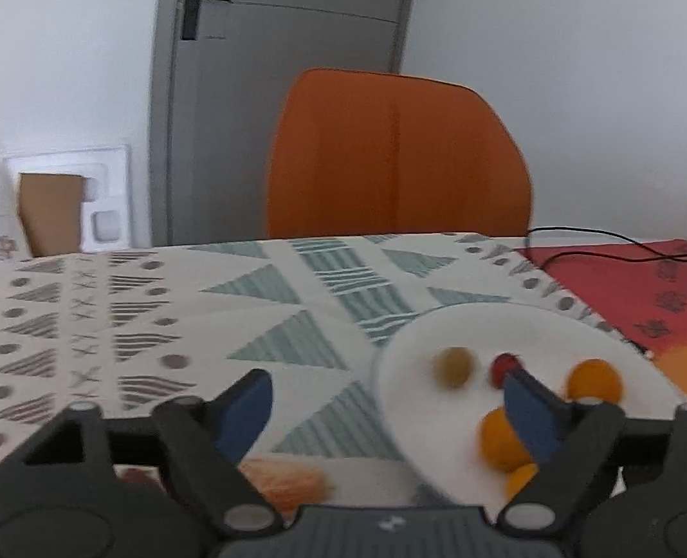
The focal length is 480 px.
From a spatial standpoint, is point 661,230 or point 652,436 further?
point 661,230

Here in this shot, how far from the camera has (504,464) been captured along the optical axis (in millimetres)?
227

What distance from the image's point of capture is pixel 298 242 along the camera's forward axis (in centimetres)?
47.3

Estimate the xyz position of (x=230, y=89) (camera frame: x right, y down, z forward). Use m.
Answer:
(-0.381, -0.615, 1.454)

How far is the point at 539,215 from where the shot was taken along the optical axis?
3.567 feet

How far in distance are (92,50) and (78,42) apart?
0.06 m

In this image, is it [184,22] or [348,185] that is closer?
[348,185]

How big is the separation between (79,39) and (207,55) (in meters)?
0.43

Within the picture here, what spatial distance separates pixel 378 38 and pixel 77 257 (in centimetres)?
146.3

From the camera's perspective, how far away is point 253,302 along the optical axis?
366 mm

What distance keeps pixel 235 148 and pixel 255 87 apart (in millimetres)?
216

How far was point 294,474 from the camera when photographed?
21.9cm

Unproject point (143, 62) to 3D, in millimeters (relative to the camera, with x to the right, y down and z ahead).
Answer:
(-646, -669, 1307)

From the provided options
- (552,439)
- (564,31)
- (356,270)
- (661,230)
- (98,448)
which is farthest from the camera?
(564,31)

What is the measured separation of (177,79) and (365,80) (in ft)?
3.01

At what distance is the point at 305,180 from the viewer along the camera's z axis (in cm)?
64.8

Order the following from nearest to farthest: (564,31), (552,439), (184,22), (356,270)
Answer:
(552,439), (356,270), (564,31), (184,22)

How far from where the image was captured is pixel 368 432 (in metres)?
0.26

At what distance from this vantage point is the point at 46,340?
0.29 m

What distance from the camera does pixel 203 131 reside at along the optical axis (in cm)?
148.7

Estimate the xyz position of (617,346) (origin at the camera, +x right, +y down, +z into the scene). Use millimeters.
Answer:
(194, 50, 300)

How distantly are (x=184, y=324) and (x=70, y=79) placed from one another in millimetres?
1348

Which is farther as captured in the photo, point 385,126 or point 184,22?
point 184,22
